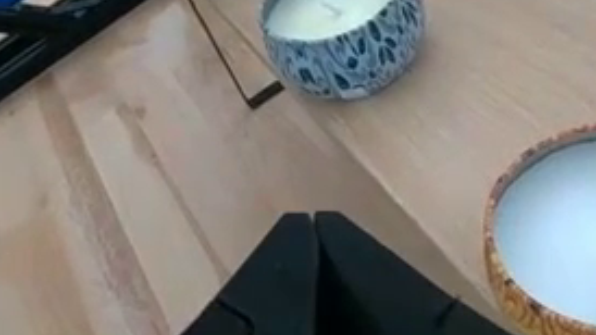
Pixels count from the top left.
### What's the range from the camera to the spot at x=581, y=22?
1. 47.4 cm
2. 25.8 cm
2

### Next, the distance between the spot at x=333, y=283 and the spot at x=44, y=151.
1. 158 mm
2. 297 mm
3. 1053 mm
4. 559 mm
4

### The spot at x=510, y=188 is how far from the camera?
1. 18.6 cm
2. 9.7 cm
1

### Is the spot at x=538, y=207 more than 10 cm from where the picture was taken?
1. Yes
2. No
1

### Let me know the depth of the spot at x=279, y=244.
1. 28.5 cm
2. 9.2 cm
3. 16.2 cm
2

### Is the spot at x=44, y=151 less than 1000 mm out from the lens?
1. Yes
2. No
1

